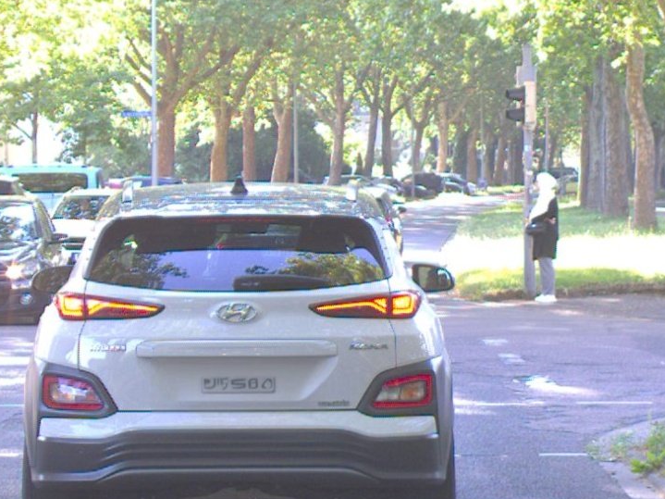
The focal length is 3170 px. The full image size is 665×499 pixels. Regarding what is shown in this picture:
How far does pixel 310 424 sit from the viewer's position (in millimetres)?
12432

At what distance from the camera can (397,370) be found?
12479 mm

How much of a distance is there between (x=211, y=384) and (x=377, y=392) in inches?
26.0

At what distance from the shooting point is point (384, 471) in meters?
12.5

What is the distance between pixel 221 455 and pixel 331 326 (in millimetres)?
662

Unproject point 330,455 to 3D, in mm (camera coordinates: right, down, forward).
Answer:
(-6, 804, 12430)

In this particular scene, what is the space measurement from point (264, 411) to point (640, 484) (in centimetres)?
442

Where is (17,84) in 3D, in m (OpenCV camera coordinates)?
(-6.70, -3.49, 67.27)

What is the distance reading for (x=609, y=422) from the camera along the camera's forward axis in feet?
67.7

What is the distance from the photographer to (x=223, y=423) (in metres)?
12.4

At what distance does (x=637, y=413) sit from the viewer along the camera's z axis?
21.5 metres

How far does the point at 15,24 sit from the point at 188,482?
56.8m

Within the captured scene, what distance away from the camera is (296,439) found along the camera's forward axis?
12262mm

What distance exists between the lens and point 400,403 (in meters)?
12.4

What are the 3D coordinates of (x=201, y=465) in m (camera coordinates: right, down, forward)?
(-0.51, 0.84, 12.40)

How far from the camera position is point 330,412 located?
40.9 feet
